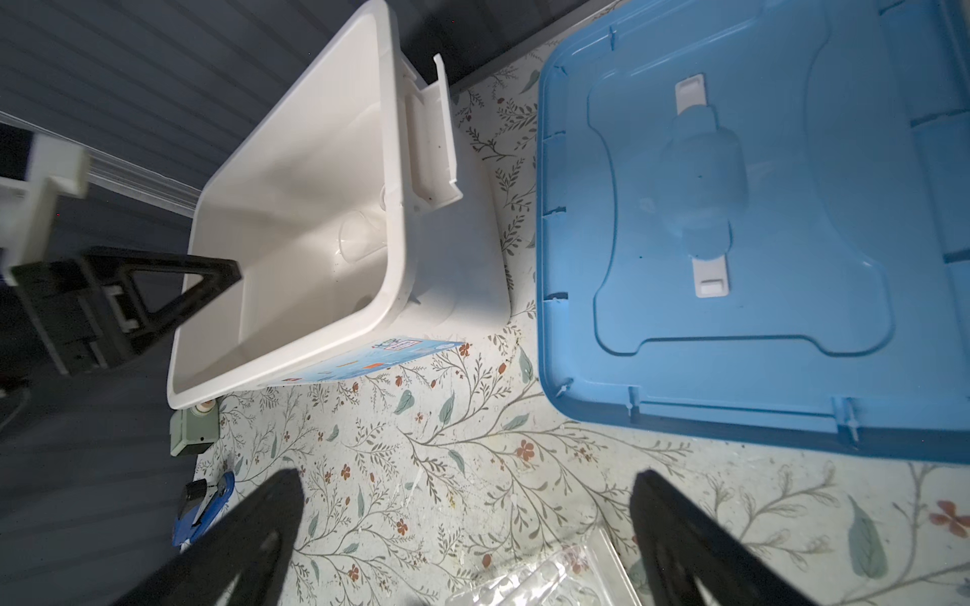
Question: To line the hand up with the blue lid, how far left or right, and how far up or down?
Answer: Shift 20.3 cm right and 7.4 cm up.

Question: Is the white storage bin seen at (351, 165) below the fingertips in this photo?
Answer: No.

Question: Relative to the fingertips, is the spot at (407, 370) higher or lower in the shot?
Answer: The spot at (407, 370) is higher in the shot.

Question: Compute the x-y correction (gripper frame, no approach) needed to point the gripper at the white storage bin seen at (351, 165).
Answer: Move the gripper 12.1 cm left and 3.8 cm up.

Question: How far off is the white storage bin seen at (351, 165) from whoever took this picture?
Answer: It's about 37.4 cm away.

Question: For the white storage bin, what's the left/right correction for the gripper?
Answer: 12.1 cm left or so.

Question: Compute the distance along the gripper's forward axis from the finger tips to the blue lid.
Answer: Close to 19.2 cm.

